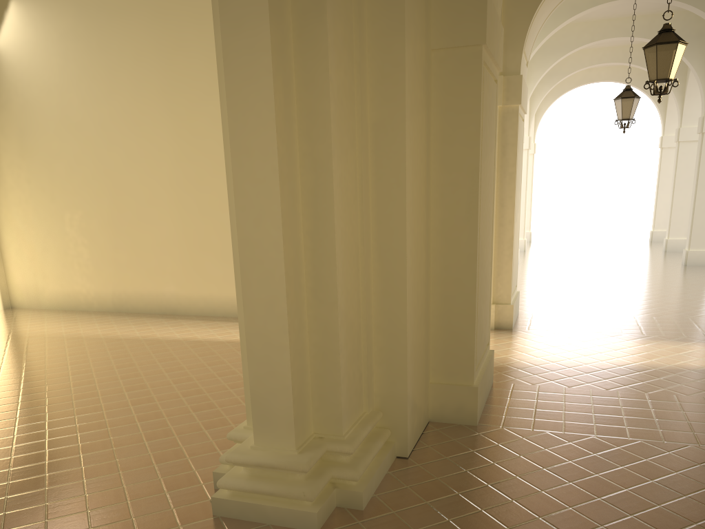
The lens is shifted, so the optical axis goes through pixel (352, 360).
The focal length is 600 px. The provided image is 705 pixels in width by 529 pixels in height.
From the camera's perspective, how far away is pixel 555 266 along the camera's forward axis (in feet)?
58.5

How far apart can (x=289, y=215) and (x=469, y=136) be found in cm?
227

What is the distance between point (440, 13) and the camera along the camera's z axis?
531 cm

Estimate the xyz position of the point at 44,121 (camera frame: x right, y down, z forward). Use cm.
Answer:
(-628, -487, 1228)

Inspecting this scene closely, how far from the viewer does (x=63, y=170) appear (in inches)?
490

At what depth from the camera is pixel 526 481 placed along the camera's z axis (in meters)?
5.03

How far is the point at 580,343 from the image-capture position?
30.4ft

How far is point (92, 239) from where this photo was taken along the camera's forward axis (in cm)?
1268

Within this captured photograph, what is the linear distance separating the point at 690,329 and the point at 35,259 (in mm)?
13115

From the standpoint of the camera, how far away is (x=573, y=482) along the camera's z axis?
196 inches

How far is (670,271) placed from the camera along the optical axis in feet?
53.5

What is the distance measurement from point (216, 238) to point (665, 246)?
1618 cm

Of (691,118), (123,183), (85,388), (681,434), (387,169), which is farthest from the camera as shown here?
(691,118)

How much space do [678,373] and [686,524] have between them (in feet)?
12.9

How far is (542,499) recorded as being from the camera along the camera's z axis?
15.5 ft

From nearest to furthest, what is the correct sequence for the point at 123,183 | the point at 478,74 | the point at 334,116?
the point at 334,116 < the point at 478,74 < the point at 123,183

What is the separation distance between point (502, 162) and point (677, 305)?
4967mm

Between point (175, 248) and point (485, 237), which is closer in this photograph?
point (485, 237)

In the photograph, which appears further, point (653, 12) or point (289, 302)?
point (653, 12)

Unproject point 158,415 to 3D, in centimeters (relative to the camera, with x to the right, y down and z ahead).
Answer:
(-220, 61, 682)

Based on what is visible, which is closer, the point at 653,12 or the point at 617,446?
the point at 617,446

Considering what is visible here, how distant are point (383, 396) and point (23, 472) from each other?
11.0 ft

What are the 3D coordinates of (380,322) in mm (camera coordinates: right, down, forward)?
(243, -331, 5250)
